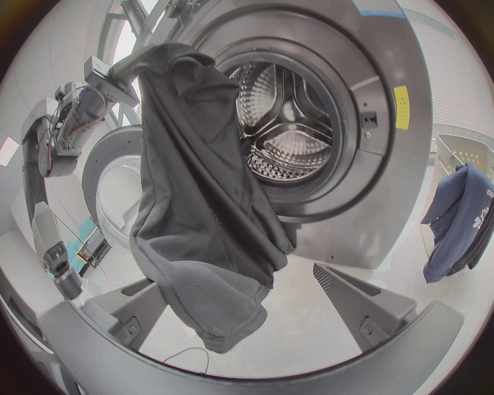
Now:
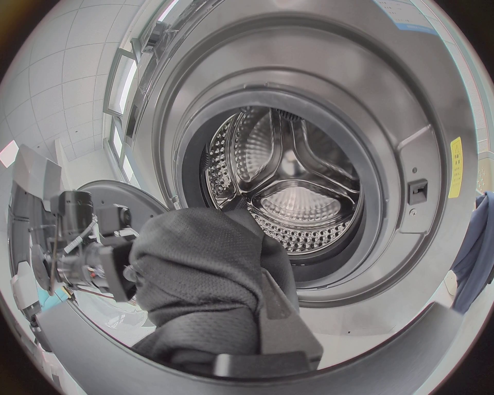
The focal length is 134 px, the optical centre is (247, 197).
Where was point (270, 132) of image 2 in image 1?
[274, 82]
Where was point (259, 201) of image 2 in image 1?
[262, 144]
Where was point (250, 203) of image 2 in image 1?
[254, 146]
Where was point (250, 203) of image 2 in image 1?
[253, 146]
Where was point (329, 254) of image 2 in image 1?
[315, 176]
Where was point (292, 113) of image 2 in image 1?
[284, 67]
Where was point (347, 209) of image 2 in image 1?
hidden
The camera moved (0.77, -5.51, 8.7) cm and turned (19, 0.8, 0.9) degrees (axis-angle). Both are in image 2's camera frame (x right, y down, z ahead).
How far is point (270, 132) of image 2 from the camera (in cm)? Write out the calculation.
Same point in image 1: (274, 82)
Lens distortion: too large to triangulate
Estimated depth ≈ 38.7 cm
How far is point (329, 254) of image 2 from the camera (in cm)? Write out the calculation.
Same point in image 1: (315, 176)
Lens distortion: too large to triangulate
Estimated depth ≈ 20.2 cm
